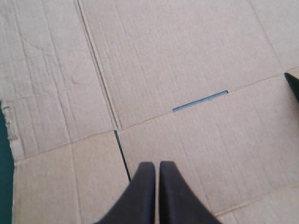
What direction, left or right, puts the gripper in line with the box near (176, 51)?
right
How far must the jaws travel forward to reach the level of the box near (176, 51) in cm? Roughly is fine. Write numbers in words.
eighteen centimetres
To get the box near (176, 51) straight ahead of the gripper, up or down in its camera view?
up
